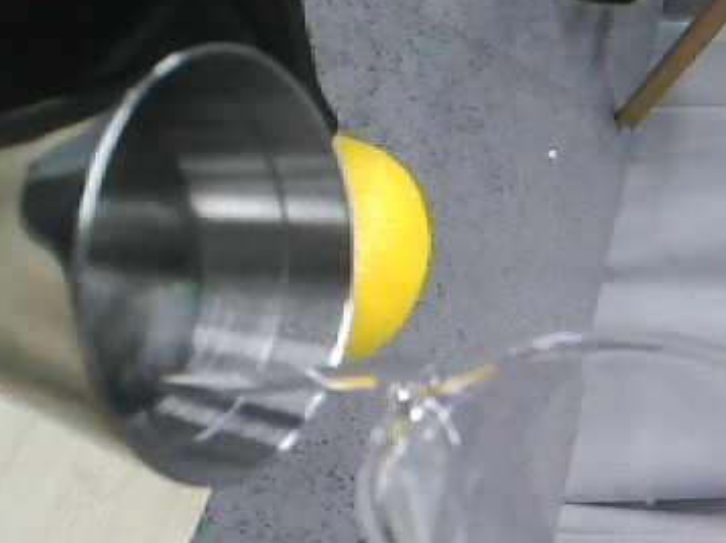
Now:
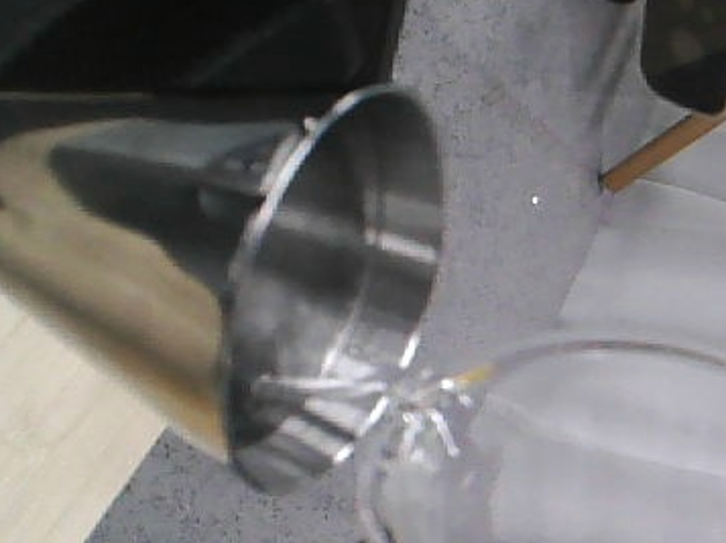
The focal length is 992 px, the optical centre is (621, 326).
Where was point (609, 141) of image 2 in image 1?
[615, 77]
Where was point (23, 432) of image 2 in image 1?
[84, 487]
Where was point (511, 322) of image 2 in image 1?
[558, 279]
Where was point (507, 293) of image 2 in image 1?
[546, 252]
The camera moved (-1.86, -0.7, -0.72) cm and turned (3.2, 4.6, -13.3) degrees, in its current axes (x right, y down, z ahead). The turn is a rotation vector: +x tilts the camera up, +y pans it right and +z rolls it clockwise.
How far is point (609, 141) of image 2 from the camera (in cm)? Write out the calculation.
Match in image 1: (615, 77)
Lens distortion: small
Without the rotation = (615, 77) rotated by (-3.2, -4.6, 13.3) degrees = (587, 130)
Disparity in x = 587 - 609 = -22 px
Pixels from centre = 587 - 621 = -34 px
Depth = (focal length × move right - pixels from centre × move ahead) / disparity = (992 × (-1.86) - (-34) × (-0.72)) / (-22) = (-1845.12 - 24.48) / (-22) = -1869.6 / (-22) = 85.0 cm
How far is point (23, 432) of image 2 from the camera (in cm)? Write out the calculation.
Match in image 1: (84, 487)
Lens distortion: small
Without the rotation = (84, 487) rotated by (-3.2, -4.6, 13.3) degrees = (-59, 408)
Disparity in x = -59 - 23 = -82 px
Pixels from centre = -59 - 621 = -680 px
Depth = (focal length × move right - pixels from centre × move ahead) / disparity = (992 × (-1.86) - (-680) × (-0.72)) / (-82) = (-1845.12 - 489.6) / (-82) = -2334.72 / (-82) = 28.5 cm
